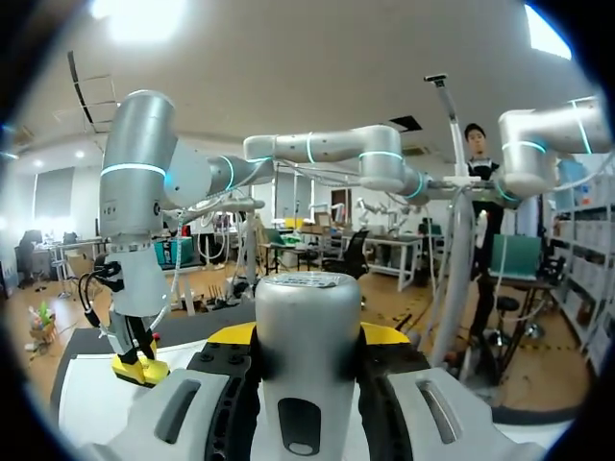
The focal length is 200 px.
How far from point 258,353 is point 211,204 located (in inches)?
53.59

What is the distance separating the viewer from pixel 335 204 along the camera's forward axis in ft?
16.964

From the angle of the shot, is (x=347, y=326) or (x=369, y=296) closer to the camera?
(x=347, y=326)

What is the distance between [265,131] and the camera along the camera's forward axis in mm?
3243

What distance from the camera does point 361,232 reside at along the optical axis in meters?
2.293

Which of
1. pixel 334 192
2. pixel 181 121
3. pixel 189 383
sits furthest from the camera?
pixel 334 192

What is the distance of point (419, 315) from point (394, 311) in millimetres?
302

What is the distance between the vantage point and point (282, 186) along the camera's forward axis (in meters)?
4.937

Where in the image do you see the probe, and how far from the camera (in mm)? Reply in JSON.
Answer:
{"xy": [306, 327], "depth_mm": 72}

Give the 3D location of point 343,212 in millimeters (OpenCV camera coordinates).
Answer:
(732, -594, 4757)

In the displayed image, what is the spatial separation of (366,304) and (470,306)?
51.52 inches

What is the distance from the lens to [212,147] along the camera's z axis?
3.470 m

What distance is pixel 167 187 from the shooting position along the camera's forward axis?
0.753 feet

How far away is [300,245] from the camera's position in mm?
2305

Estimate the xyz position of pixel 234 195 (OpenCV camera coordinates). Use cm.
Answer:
(-79.9, -43.7, 195.9)

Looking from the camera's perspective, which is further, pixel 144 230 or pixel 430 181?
pixel 430 181

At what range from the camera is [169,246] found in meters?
1.127

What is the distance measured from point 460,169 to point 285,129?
3.209 meters
